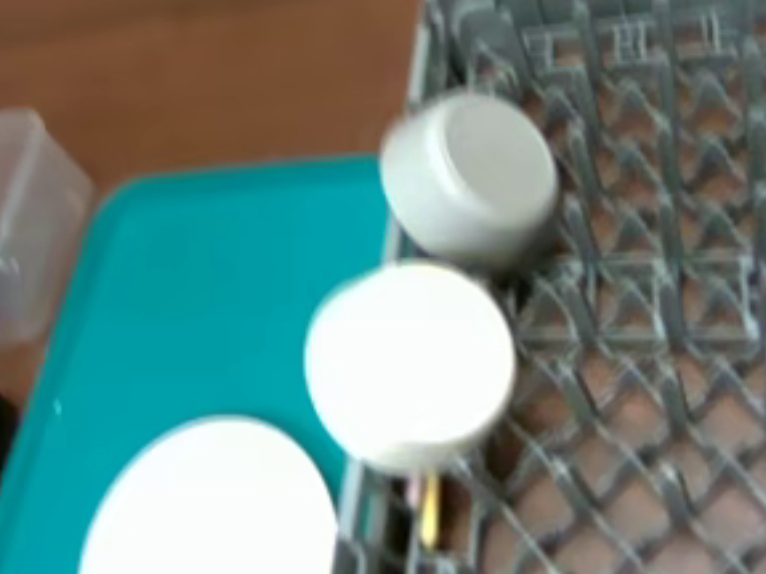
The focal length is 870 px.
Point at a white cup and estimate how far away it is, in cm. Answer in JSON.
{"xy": [466, 152], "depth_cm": 52.5}
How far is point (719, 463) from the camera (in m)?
0.489
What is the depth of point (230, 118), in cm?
79.7
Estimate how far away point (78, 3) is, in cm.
94.2
